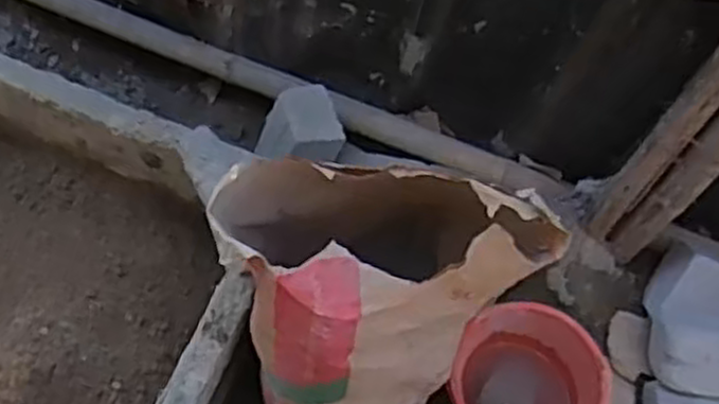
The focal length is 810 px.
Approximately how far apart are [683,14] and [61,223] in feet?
3.37

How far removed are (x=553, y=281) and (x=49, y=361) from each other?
0.85 metres

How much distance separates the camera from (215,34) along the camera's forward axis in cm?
154.5

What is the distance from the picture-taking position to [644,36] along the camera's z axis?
4.195ft

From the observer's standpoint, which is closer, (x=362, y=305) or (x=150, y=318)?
(x=362, y=305)

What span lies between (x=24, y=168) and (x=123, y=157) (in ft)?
0.76

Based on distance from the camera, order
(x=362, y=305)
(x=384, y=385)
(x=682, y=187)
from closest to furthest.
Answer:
(x=362, y=305)
(x=384, y=385)
(x=682, y=187)

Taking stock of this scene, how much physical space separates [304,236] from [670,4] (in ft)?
2.09

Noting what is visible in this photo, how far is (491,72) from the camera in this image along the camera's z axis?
1.49m

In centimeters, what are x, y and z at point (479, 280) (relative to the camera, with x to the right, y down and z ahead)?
(13.2, 8.7, 92.6)

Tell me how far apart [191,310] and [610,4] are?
80.3 cm

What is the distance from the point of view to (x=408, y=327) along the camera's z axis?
947 millimetres

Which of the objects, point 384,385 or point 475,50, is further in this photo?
point 475,50

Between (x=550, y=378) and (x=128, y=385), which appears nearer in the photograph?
(x=128, y=385)

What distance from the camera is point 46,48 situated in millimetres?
1644

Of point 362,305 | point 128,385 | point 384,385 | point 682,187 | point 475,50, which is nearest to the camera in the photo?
point 362,305

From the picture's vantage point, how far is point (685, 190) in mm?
1299

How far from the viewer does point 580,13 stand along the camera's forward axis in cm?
128.8

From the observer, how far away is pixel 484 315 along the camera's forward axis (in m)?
1.39

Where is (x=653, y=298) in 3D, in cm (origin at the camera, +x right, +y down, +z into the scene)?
(50.3, 16.4, 146.0)

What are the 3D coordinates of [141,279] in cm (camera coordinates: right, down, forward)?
(-35.3, 12.5, 129.3)

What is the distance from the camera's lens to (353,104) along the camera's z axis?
4.810ft

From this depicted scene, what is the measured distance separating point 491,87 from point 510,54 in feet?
0.29
